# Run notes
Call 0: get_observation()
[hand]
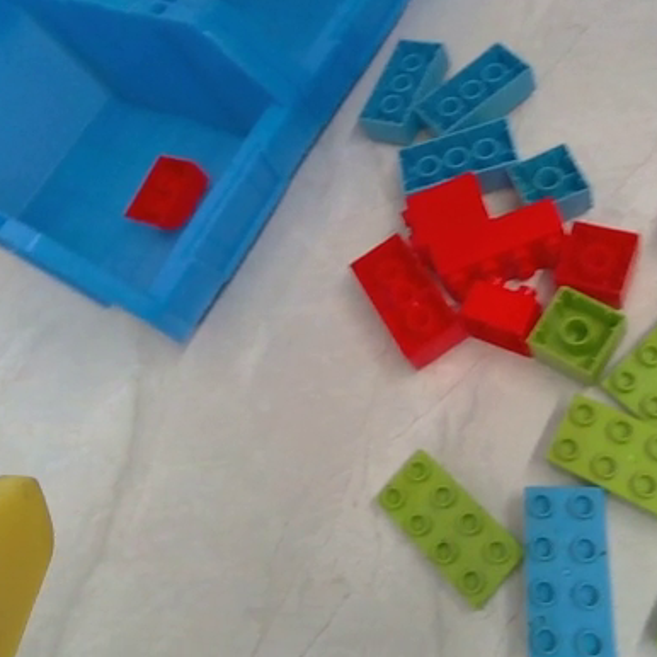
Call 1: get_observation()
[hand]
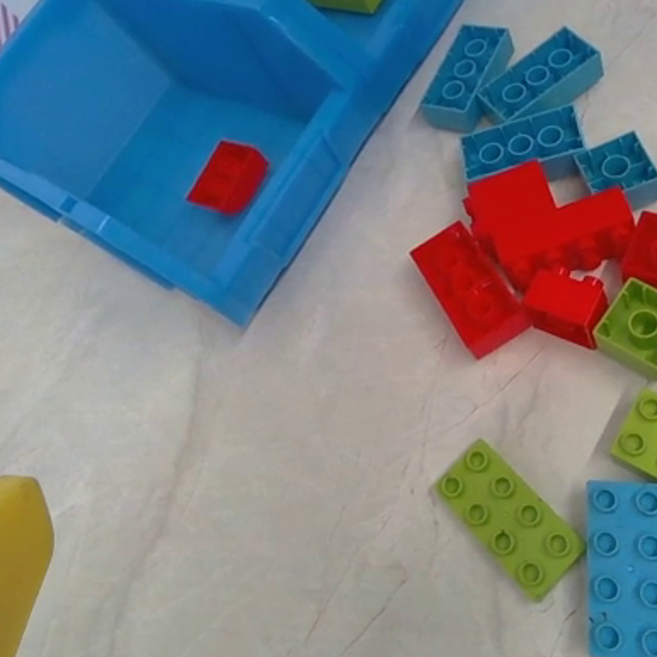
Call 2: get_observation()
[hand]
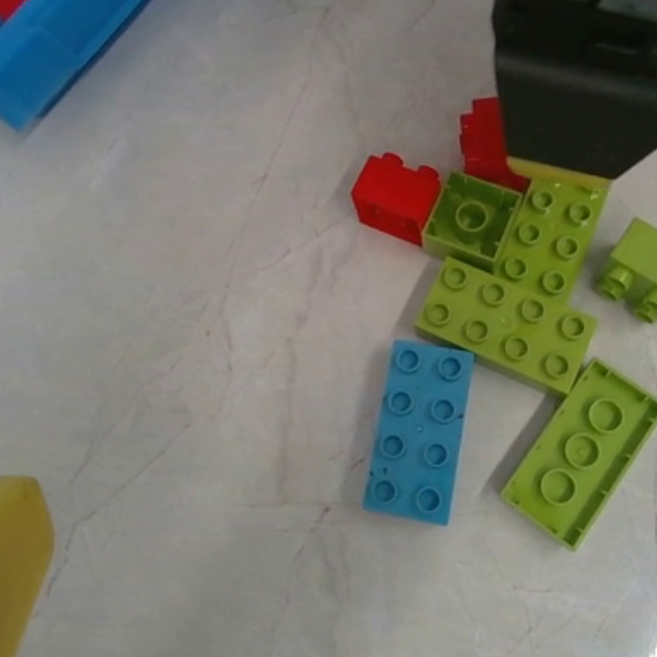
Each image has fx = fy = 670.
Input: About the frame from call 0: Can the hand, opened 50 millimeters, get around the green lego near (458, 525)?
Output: Yep.
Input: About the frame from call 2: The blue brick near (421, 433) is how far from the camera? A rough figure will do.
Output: Approx. 247 millimeters.
